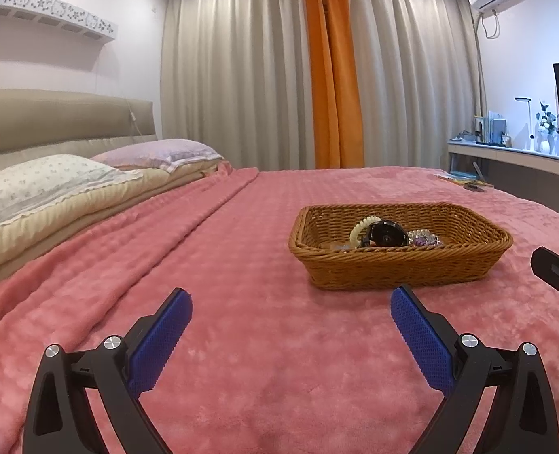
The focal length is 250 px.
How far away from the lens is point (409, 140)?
189.4 cm

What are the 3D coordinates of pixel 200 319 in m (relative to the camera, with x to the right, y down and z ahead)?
(-0.084, 0.098, 0.242)

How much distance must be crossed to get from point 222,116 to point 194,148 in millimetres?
956

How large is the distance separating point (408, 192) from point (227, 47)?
1.958 meters

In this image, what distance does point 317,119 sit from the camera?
6.245 ft

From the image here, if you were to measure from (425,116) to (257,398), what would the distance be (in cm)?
238.1

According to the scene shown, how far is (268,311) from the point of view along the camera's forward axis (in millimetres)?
253

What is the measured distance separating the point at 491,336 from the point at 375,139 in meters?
2.053

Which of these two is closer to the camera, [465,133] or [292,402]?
[292,402]

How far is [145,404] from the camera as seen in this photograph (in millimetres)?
134

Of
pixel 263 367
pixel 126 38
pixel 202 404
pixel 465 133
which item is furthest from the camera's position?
pixel 465 133

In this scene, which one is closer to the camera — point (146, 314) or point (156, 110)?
point (146, 314)

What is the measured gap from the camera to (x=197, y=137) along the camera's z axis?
6.670 ft

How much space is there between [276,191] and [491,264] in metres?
0.726

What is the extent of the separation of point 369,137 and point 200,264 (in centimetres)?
197.7

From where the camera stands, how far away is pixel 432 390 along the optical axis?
0.420 ft

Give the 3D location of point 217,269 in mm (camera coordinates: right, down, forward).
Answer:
(-91, 62, 350)

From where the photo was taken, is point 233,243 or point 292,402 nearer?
point 292,402

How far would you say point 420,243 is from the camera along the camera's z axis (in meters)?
0.290

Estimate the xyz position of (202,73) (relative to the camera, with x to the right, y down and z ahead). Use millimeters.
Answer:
(-711, -1362, 1842)

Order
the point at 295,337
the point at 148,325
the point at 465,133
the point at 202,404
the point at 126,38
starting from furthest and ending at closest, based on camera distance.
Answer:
the point at 465,133, the point at 126,38, the point at 295,337, the point at 202,404, the point at 148,325

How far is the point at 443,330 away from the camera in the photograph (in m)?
0.068

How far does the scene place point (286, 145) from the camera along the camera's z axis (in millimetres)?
1981
